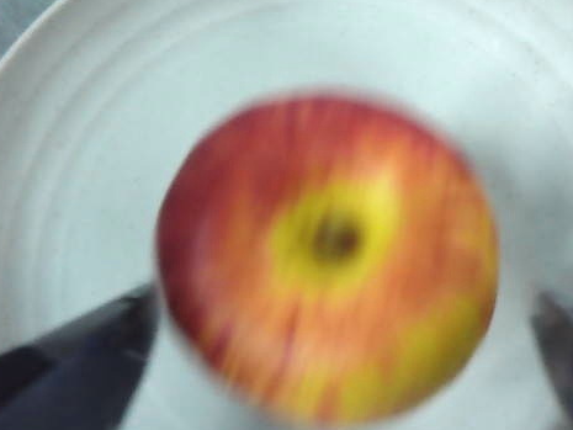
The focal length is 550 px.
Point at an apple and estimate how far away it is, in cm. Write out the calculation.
Location: (328, 233)
Endpoints: (178, 170), (475, 345)
Apparent span = √((475 − 178)² + (345 − 170)²) = 345 px
Actual span ≈ 6.4 cm
Distance = focal length × actual span ÷ apparent span = 550 × 6.4 ÷ 345 = 10.2 cm
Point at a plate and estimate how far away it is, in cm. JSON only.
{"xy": [407, 4], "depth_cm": 17.0}
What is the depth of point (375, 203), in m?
0.10
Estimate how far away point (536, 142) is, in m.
0.16
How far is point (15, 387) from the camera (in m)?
0.08
